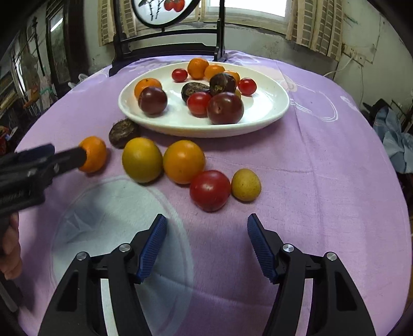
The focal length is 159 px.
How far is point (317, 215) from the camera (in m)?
0.122
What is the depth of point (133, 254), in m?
0.071
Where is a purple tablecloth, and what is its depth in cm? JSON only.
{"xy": [323, 181], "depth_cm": 14.4}
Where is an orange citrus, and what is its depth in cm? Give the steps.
Position in the image: (184, 161)
Opposite edges: (167, 176), (199, 147)
Apparent size = √((199 - 167)² + (176 - 147)²) = 43 px
Physical size ≈ 3.6 cm
Depth = focal length × physical size / apparent size = 159 × 3.6 / 43 = 13.3 cm
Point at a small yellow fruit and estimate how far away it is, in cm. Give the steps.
Position in the image: (246, 185)
Opposite edges: (246, 168), (246, 202)
Apparent size = 202 - 168 = 34 px
Physical size ≈ 2.7 cm
Depth = focal length × physical size / apparent size = 159 × 2.7 / 34 = 12.6 cm
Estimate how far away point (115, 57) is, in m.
0.348
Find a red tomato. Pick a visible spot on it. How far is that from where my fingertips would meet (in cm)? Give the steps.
Where the fingertips would meet: at (208, 220), depth ≈ 12.9 cm
Red tomato: at (209, 190), depth ≈ 11.4 cm
Forward = object depth - fingertip depth = 11.4 - 12.9 = -1.5 cm
Right of the fingertips ≈ 0.1 cm
Down from the fingertips ≈ -2.6 cm
Straight-line distance = √(forward² + right² + down²) = √((-1.5)² + 0.1² + (-2.6)²) = 3.0 cm
